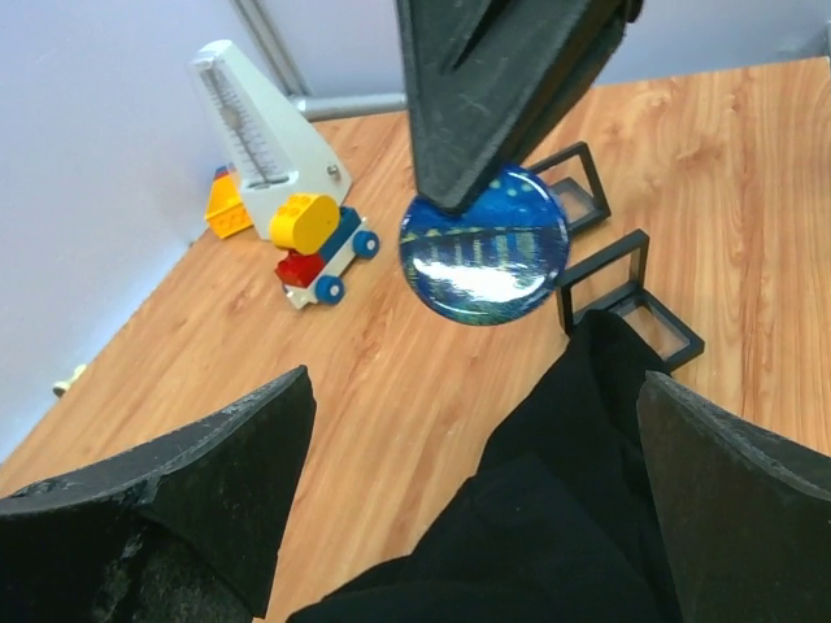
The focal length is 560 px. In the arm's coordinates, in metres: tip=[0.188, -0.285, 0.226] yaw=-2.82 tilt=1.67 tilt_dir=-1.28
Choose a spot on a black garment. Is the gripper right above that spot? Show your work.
Black garment: at (538, 550)
Going straight down, the gripper lands at: (476, 382)
Gap right in the picture ≈ -0.014 m (measured in the arm's xy plane; from this camera angle, the point appears right of the landing spot)
Gap up in the picture ≈ 0.003 m
Picture right, in the arm's axes = (cos(yaw), sin(yaw)) = (cos(-2.82), sin(-2.82)) = (-0.949, -0.316)
Picture up, in the arm's axes = (-sin(yaw), cos(yaw)) = (0.316, -0.949)
Move = gap right × picture right + gap up × picture up = -0.014 × (-0.949, -0.316) + 0.003 × (0.316, -0.949) = (0.014, 0.002) m
Goal = tip + move = (0.188, -0.285) + (0.014, 0.002) = (0.202, -0.283) m
Distance to move = √(0.014² + 0.002²) = 0.014 m
Lined up (within 0.02 m)? 0.014 < 0.02, so yes
